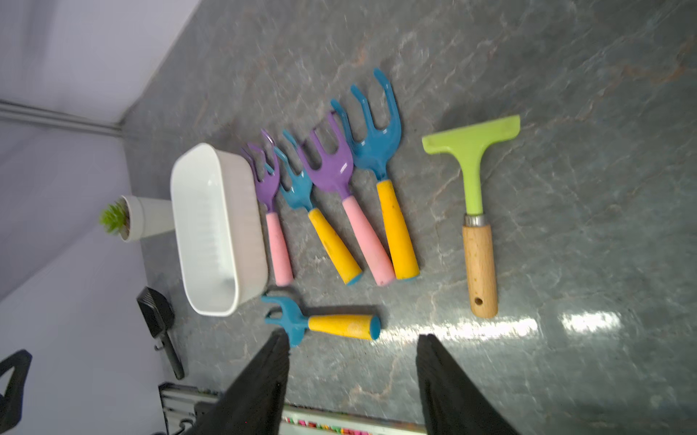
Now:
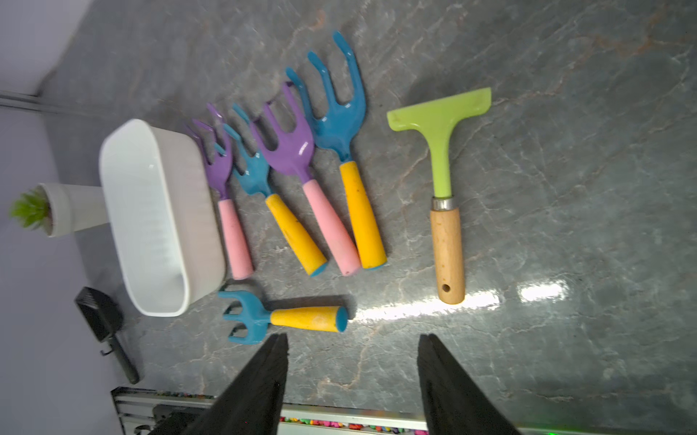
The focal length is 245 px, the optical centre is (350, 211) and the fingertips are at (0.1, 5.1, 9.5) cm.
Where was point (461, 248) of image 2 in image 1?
[493, 263]
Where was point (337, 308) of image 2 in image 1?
[371, 317]
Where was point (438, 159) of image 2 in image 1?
[470, 179]
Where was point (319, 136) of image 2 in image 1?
[358, 157]
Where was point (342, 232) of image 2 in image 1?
[377, 245]
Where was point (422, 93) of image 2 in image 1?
[454, 119]
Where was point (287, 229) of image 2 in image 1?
[327, 240]
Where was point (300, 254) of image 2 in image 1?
[337, 264]
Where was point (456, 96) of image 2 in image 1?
[486, 123]
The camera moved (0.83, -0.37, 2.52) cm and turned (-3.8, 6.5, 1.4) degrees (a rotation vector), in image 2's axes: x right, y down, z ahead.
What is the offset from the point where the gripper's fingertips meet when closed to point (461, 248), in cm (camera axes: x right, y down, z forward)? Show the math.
Match in image 1: (493, 263)
Lens distortion: small
Without the rotation = (493, 263) rotated by (3.8, -6.5, -1.4) degrees = (458, 241)
Disparity in y = 241 − 248 = -7 px, too small to triangulate
Depth ≈ 20.3 cm
Right of the camera ≈ 9.2 cm
Down from the camera ≈ 2.8 cm
From the fingertips = (right, down, depth) − fingertips = (9.2, 2.8, 20.3) − (0.1, 5.1, 9.5) = (9.1, -2.3, 10.8) cm
Between the fingers? no
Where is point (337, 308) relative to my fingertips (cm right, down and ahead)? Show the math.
Match in image 1: (371, 317)
Lens distortion: small, but non-square pixels can throw off triangulation
Depth ≈ 27.4 cm
Right of the camera ≈ -1.4 cm
Down from the camera ≈ 10.1 cm
From the fingertips = (right, down, depth) − fingertips = (-1.4, 10.1, 27.4) − (0.1, 5.1, 9.5) = (-1.5, 5.0, 17.9) cm
Between the fingers? no
